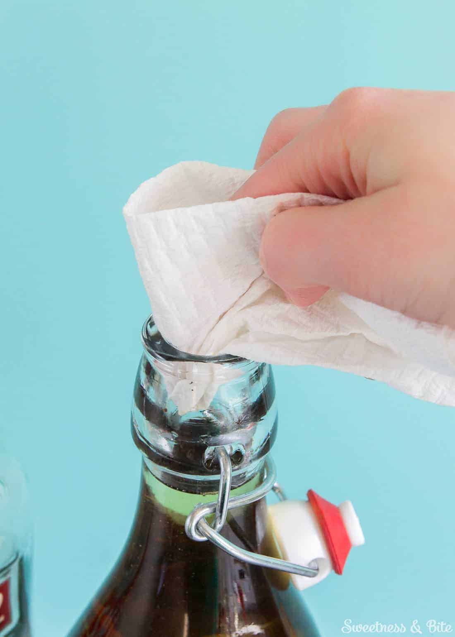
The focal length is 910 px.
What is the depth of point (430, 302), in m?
0.163
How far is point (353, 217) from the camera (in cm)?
16.5
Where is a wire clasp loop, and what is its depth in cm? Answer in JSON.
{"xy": [226, 505], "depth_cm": 20.1}
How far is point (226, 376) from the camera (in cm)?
20.0
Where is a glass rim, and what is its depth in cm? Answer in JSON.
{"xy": [180, 356], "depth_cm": 20.0}
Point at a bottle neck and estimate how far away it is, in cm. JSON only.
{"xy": [200, 415], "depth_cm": 20.4}
